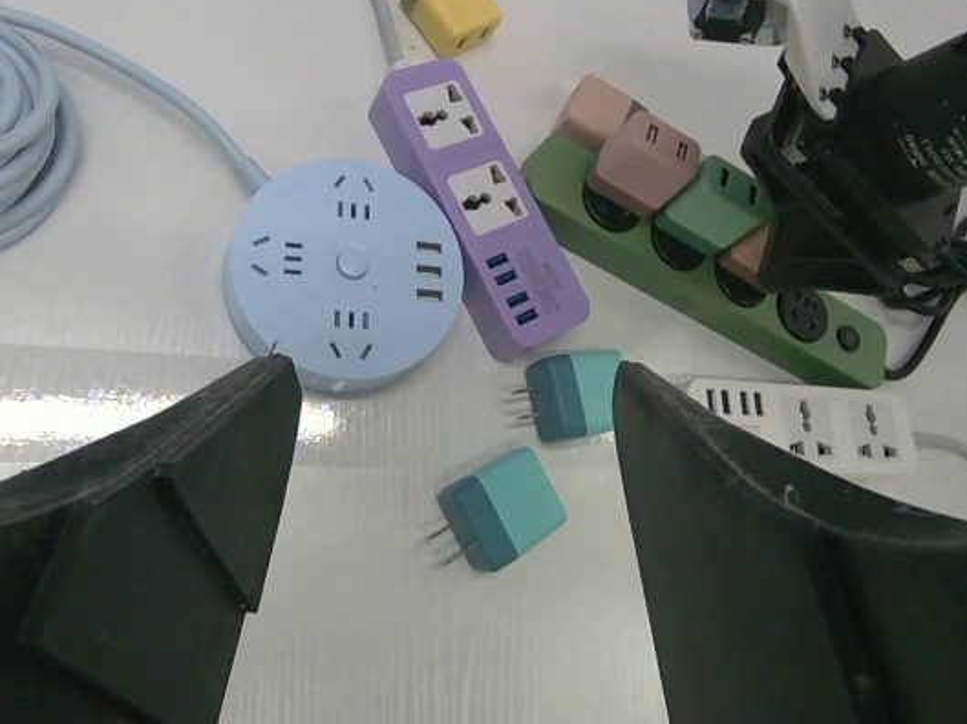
Q: Counting sideways only, which of the green power strip located at (843, 337) or the round blue socket hub located at (342, 267) sits farther from the left side of the frame?
A. the green power strip
B. the round blue socket hub
A: A
Q: On the horizontal interval spanning the centers of the green power strip located at (843, 337) and the round blue socket hub located at (342, 267), which end, right or left, is the green power strip located at (843, 337) at?
A. right
B. left
A: A
